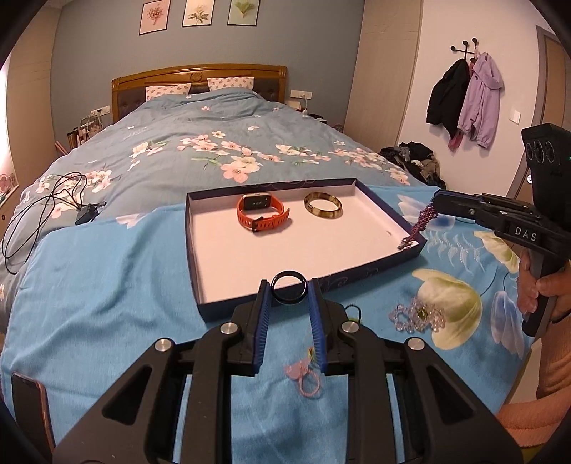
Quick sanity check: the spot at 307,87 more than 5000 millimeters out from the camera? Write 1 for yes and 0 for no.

0

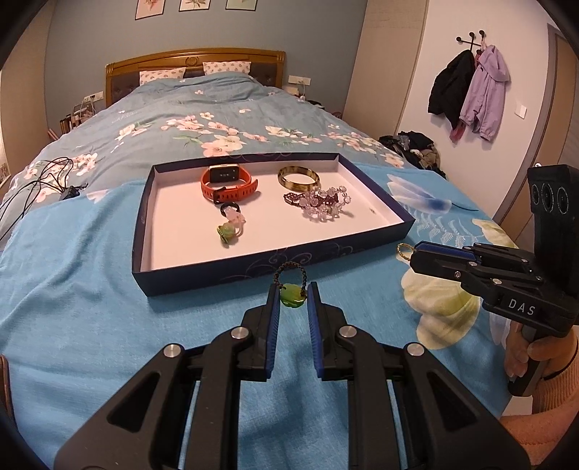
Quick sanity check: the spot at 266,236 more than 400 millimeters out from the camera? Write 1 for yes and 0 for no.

0

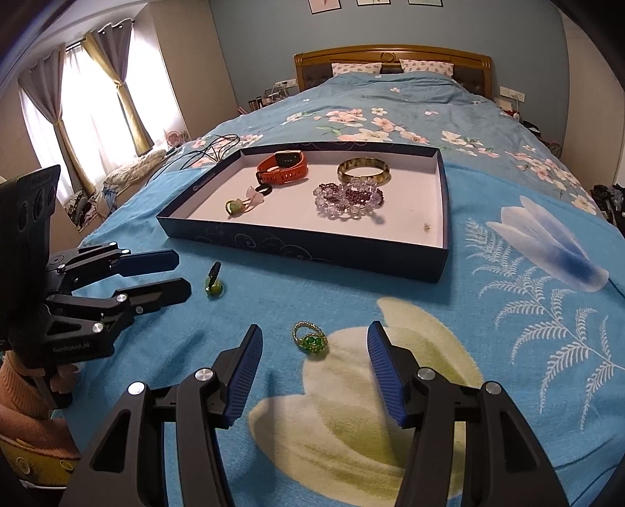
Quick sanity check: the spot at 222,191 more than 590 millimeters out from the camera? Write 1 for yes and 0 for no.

0

